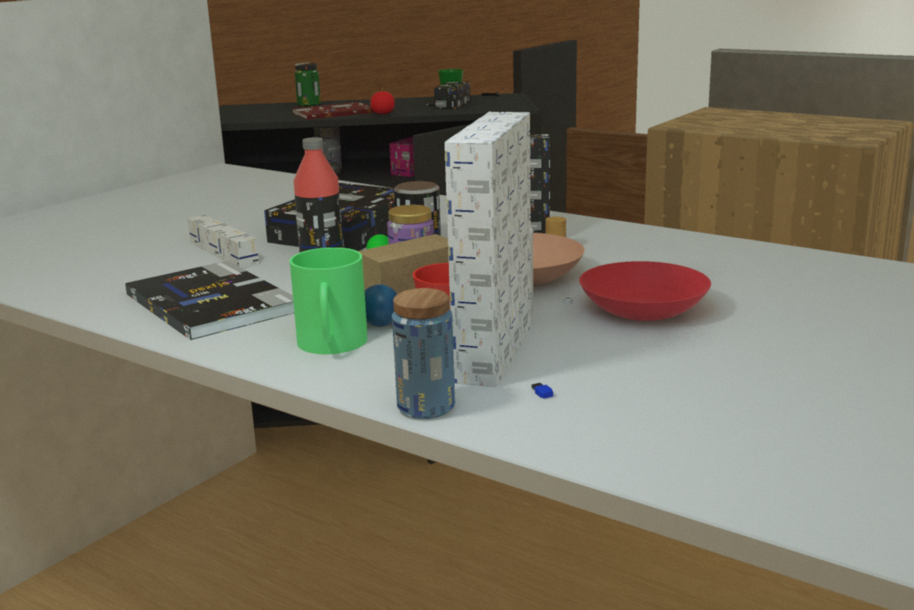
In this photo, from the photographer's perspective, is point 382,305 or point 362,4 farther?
point 362,4

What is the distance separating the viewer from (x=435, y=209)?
5.375ft

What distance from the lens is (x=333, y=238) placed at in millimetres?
1572

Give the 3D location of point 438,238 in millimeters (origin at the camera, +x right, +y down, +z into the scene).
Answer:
(-28, -96, 1477)

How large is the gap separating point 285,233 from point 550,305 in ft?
1.769

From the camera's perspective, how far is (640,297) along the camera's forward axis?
1.424 m

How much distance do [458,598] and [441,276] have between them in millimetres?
941

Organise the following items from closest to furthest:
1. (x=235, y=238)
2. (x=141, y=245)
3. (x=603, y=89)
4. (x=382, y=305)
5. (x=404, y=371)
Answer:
(x=404, y=371), (x=382, y=305), (x=235, y=238), (x=141, y=245), (x=603, y=89)

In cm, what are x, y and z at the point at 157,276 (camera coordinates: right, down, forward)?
(-45.5, -4.4, 153.7)

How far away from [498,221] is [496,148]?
81 millimetres

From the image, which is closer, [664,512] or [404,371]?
[664,512]

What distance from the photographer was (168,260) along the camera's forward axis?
167.5 centimetres

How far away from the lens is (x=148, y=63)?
2.186 meters

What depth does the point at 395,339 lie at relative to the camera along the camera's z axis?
3.533ft

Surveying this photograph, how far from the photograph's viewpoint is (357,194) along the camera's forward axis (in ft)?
5.966

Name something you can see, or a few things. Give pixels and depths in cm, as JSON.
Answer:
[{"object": "box", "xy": [489, 244], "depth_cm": 110.9}, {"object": "book", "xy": [211, 298], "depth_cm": 143.1}]

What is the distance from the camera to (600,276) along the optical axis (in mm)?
1434

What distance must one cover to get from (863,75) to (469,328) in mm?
2418
